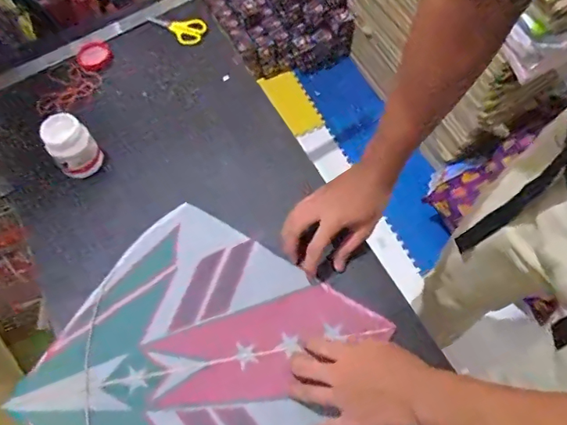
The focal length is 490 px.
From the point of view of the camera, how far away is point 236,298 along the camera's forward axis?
617 mm

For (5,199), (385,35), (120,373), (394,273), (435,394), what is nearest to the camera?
(435,394)

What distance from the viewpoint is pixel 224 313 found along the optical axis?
0.611 metres

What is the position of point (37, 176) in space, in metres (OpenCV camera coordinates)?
(-0.488, -0.072, 0.977)

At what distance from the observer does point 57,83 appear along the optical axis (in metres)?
0.844

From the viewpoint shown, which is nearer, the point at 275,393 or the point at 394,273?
the point at 275,393

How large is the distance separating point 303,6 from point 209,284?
4.095 ft

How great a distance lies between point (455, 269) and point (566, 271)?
0.262 metres

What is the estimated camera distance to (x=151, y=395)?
0.573 m

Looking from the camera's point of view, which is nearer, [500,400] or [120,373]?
[500,400]

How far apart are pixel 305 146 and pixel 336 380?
3.751ft

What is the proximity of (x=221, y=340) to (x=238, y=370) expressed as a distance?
4.1 cm

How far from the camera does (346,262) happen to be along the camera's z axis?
24.57 inches

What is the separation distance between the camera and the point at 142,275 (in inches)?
24.93

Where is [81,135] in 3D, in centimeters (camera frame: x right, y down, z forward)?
(-26.9, -10.3, 65.6)

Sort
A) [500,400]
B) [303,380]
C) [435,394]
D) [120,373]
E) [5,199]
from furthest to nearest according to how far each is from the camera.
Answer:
[5,199] → [120,373] → [303,380] → [435,394] → [500,400]

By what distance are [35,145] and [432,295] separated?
2.615 ft

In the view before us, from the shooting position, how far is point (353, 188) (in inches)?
23.28

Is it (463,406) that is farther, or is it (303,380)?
(303,380)

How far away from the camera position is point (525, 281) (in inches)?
25.20

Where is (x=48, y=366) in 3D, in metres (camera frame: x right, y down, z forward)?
(-0.284, 0.186, 0.594)

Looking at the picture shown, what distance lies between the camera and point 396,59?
1.544m

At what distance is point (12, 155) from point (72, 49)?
243mm
